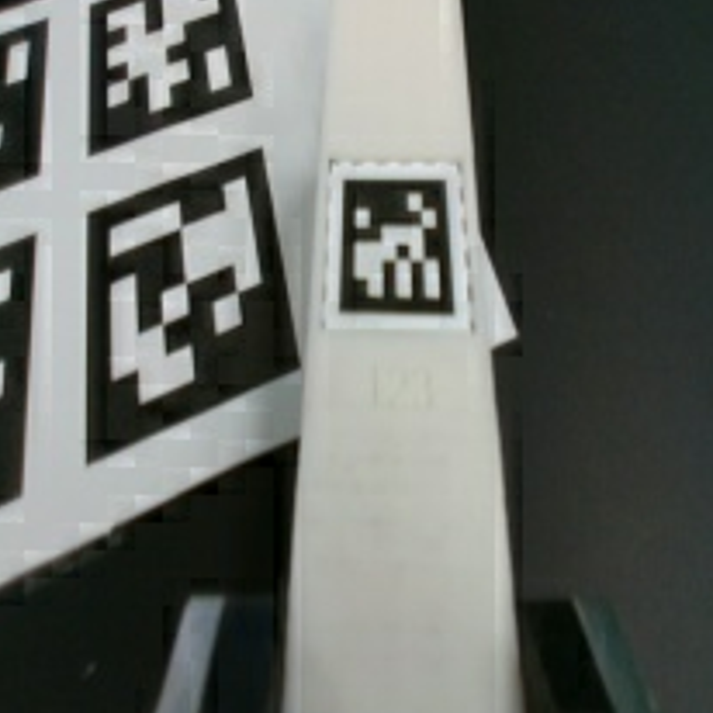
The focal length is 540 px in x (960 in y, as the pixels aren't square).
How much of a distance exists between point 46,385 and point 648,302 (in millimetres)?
145

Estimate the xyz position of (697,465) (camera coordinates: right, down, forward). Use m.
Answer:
(0.071, 0.013, 0.114)

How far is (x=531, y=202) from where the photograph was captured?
0.475 feet

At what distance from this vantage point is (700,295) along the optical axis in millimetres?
130

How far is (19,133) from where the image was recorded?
0.557 ft

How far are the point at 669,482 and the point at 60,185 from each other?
6.42 inches

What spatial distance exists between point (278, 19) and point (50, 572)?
118 mm

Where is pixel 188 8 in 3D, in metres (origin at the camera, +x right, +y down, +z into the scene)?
(-0.058, -0.067, 0.189)

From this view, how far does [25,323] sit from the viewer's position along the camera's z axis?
0.462 ft

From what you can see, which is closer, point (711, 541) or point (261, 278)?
point (711, 541)

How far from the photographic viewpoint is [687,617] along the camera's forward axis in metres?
0.103

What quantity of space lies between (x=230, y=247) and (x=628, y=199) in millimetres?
105

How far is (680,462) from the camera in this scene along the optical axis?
0.376 feet

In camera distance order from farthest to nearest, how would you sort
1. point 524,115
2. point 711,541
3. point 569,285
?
point 524,115 → point 569,285 → point 711,541

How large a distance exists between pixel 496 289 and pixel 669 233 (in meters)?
0.045

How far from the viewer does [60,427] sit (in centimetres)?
12.9

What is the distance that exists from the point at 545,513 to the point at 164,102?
0.130m

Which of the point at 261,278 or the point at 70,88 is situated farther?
the point at 70,88

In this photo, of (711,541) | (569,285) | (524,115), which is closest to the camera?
(711,541)

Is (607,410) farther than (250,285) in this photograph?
No

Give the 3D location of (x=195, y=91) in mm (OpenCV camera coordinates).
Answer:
(-50, -47, 172)

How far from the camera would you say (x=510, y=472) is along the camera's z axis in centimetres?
11.6

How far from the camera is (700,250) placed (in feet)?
0.442
